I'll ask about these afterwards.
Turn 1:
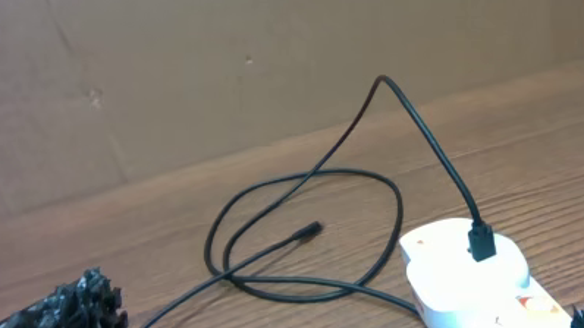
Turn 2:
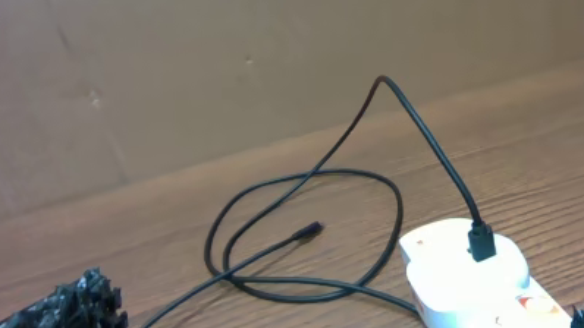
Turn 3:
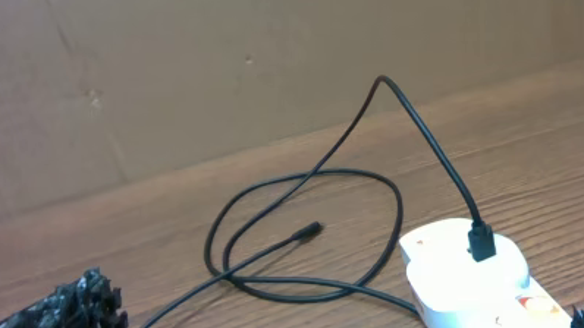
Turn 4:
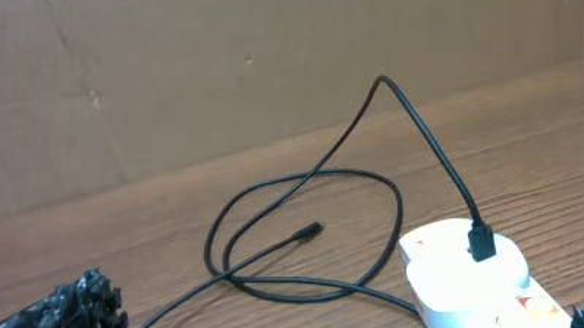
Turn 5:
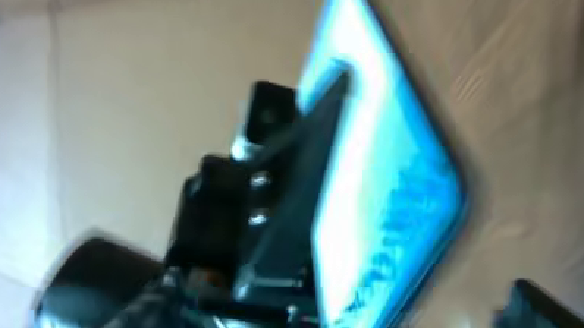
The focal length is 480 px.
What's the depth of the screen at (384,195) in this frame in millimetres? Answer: 124
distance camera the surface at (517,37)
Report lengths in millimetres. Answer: 323
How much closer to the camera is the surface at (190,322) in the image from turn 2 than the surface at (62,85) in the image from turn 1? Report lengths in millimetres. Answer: 210
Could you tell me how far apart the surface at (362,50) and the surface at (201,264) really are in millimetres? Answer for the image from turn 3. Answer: 325
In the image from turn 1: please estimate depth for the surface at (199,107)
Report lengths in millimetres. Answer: 616
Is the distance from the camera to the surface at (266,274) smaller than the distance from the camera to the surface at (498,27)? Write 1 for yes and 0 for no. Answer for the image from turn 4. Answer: 1
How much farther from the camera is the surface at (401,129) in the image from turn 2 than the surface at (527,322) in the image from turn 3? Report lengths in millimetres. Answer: 311
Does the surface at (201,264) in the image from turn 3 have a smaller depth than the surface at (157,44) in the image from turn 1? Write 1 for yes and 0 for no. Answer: 1
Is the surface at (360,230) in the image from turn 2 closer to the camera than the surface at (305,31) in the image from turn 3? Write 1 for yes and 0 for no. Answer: 1
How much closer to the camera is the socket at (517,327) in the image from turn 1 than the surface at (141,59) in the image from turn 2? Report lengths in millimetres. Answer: 328
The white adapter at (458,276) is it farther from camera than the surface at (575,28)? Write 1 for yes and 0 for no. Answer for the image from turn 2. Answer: 0
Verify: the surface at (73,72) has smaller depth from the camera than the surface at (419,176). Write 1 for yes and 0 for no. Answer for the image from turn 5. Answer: 0
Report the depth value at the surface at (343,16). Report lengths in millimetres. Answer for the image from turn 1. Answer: 576
